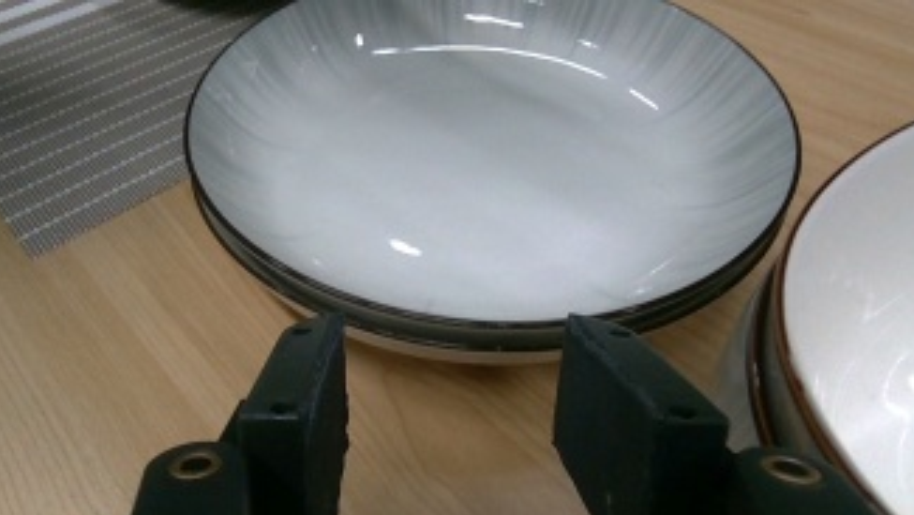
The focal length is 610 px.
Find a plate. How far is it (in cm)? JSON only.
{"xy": [487, 156], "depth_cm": 21.3}
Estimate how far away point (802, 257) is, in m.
0.094
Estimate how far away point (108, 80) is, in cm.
26.9
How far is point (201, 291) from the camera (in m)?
0.194
